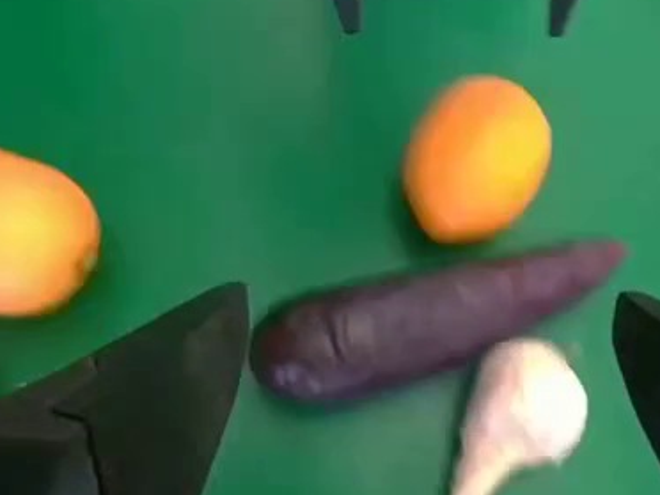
Operator: If the arm on the image's left takes whichever of the two is further left, which does it take, the garlic bulb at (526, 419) or the long purple eggplant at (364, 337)? Answer in JSON.
Robot: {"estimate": "the long purple eggplant"}
Operator: Would taping a card over the right half of the image leave the garlic bulb mostly uncovered? Answer in JSON.
Robot: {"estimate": "no"}
Operator: Which way in the image should the orange fruit at (478, 155) be dragged so it ends up nearer the long purple eggplant, right or left? Answer in JSON.
Robot: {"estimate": "left"}
Operator: If the left and right halves of the photo were swapped, would the orange fruit at (478, 155) end up in the right half? Answer in JSON.
Robot: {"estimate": "no"}
